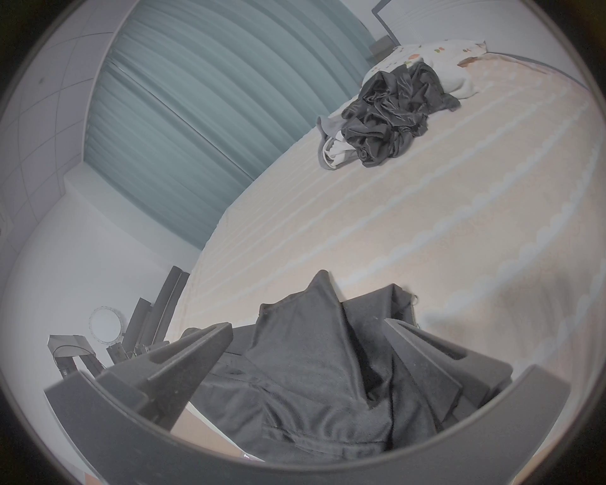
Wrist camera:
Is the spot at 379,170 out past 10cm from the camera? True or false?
true
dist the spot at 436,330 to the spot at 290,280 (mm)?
213mm
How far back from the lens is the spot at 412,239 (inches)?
6in
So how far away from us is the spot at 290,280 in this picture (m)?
0.27m
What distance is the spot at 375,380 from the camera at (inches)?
4in
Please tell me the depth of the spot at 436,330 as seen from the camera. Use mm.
103mm
